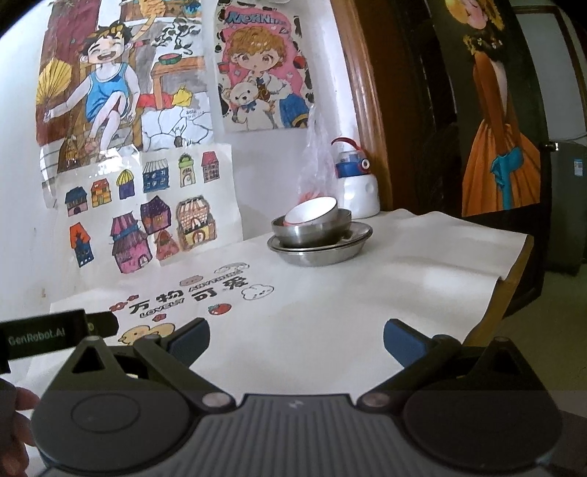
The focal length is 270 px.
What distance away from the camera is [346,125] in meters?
0.679

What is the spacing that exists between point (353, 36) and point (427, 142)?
1.257 ft

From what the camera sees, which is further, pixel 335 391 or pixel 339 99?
pixel 339 99

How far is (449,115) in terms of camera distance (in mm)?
695

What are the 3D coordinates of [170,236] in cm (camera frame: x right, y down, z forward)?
(-25.0, -3.5, 49.8)

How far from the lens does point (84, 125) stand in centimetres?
35.1

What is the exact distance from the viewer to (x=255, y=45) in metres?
0.511

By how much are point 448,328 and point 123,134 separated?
1.906 ft

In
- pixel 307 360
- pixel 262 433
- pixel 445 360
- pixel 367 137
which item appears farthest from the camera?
pixel 367 137

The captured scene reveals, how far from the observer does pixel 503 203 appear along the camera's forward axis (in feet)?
2.724

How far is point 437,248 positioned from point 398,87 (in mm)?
523

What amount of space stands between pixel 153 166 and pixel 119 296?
0.828 feet

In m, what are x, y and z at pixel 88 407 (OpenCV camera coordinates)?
(-0.047, 0.035, 0.040)

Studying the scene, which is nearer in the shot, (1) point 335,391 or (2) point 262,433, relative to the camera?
(2) point 262,433

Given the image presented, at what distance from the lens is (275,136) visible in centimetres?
59.7

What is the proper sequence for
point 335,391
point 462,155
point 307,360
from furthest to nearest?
point 462,155
point 307,360
point 335,391

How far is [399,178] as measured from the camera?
2.182ft

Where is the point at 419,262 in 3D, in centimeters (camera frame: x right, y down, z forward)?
(16.1, 1.0, 33.4)

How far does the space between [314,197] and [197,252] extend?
0.278 meters

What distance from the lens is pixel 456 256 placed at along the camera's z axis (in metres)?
0.332

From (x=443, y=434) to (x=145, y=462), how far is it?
56 mm

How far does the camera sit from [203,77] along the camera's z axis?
466 millimetres

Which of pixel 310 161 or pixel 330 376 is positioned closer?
pixel 330 376
